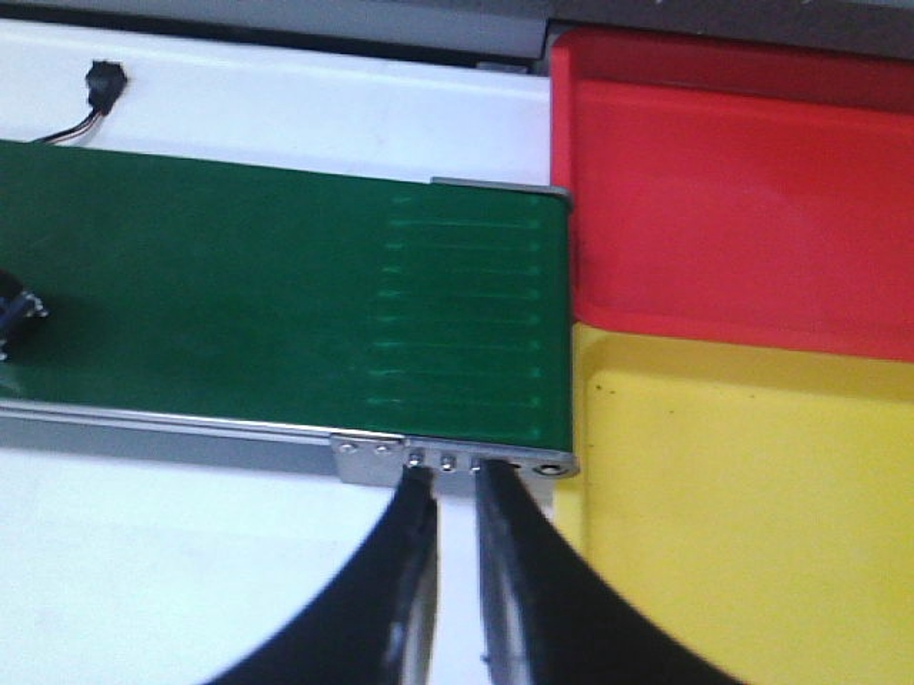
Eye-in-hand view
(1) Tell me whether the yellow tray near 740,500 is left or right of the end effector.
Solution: right
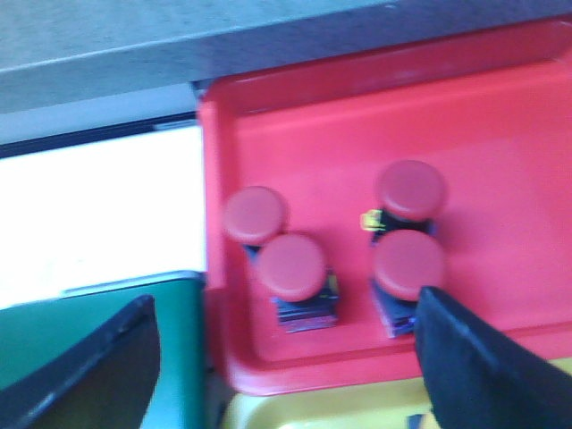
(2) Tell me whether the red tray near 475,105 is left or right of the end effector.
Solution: right
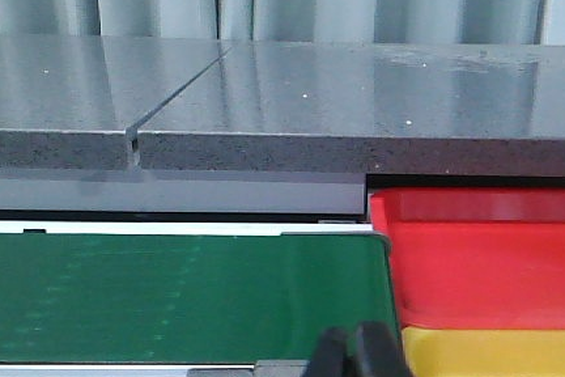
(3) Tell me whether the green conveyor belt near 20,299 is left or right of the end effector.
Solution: left
